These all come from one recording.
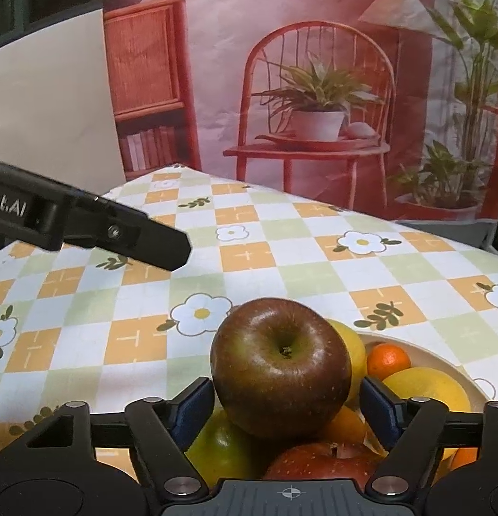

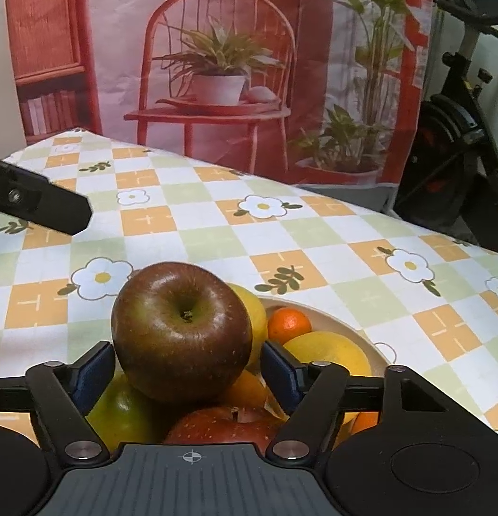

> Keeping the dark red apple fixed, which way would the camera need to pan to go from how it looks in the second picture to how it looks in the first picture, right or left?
left
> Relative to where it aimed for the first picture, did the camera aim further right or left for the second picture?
right
